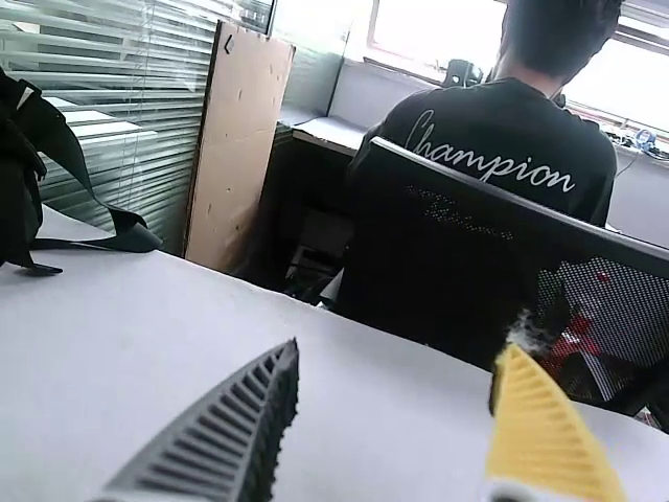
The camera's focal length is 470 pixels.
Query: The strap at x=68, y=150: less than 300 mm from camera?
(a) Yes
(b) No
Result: (b)
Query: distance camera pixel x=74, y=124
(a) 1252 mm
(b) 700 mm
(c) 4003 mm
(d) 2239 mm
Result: (b)
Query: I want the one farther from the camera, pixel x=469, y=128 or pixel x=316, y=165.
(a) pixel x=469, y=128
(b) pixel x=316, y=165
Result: (b)
